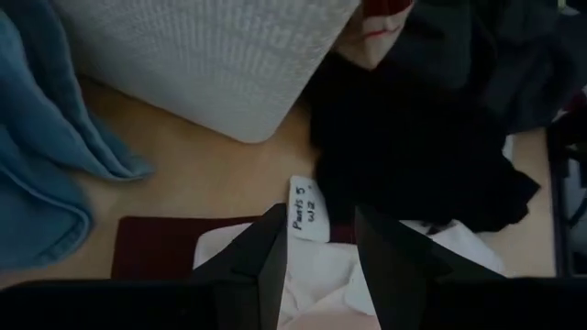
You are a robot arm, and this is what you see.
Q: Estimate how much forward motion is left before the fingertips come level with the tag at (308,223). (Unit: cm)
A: 10.2 centimeters forward.
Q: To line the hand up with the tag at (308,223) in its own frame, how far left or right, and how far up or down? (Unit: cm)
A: It's 0.1 centimeters left and 6.1 centimeters down.
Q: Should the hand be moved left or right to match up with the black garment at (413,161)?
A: That's right.
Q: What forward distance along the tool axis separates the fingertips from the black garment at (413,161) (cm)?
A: 12.0 centimeters forward.
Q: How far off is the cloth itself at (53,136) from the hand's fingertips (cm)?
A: Close to 15.5 centimeters.
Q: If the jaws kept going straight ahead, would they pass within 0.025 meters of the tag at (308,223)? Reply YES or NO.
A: NO
